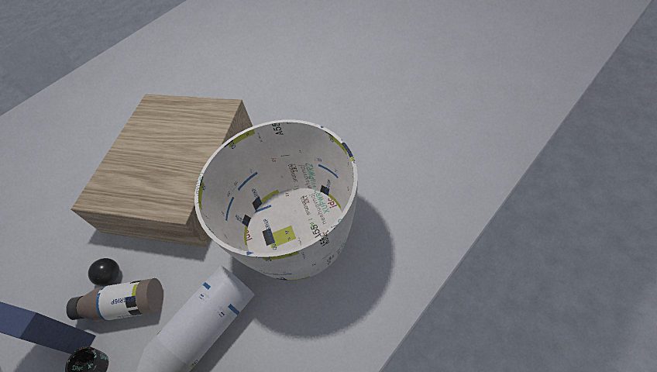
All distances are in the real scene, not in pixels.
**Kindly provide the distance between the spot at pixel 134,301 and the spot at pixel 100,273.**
0.080 m.

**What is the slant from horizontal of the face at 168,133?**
0°.

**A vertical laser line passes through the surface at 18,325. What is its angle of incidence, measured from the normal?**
0°.

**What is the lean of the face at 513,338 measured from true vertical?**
90°.

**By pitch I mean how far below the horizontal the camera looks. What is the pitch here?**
55°.

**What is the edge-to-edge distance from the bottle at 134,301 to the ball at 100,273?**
0.007 m.

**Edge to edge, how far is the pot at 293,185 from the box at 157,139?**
0.033 m.

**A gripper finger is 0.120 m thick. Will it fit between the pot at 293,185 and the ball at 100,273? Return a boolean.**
True

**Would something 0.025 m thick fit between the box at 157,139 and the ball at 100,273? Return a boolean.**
True

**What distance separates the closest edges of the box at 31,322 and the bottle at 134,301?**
0.008 m.

